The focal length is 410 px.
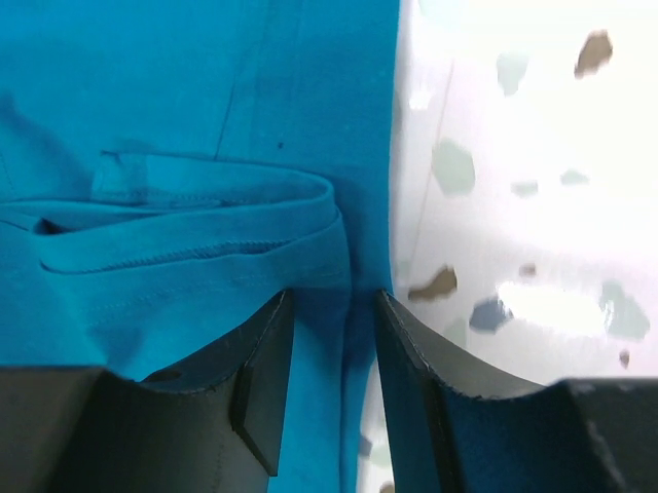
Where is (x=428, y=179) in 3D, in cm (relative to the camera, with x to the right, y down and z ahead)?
(3.0, -2.5, 13.5)

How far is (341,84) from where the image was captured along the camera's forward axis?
0.422 feet

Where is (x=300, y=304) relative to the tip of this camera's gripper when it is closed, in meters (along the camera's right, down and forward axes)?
(-0.012, 0.001, 0.001)

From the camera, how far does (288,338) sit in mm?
132

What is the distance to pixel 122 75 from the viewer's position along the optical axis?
0.15 metres

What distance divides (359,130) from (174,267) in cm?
8.7

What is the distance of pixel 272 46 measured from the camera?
129 mm

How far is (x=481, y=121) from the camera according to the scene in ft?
0.41

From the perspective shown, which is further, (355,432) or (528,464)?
(355,432)

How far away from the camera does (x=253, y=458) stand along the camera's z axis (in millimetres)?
81

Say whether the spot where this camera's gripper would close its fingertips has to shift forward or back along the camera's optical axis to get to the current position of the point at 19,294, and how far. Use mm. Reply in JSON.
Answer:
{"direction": "forward", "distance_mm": 34}

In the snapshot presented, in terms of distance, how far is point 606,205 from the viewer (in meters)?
0.12

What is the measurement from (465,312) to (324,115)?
0.08m

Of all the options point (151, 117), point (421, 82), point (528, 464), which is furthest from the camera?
point (151, 117)

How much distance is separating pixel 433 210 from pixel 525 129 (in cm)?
3.7

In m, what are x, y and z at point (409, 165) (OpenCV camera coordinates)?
(0.024, -0.029, 0.135)

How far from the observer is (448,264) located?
0.14 meters

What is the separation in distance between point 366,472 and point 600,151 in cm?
15.4

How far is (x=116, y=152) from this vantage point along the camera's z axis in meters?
0.15

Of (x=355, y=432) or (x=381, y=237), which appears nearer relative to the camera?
(x=381, y=237)

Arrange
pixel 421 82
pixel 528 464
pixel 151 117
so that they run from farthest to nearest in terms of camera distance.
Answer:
pixel 151 117
pixel 421 82
pixel 528 464

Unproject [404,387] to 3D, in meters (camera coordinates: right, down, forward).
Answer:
(0.015, 0.029, 0.088)

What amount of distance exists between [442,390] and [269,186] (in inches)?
3.94

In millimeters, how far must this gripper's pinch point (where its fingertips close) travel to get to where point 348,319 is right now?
9

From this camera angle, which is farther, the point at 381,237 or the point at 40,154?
the point at 40,154

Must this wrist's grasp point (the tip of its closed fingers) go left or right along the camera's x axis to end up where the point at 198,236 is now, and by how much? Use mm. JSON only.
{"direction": "left", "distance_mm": 50}

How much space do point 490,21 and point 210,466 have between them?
5.22 inches
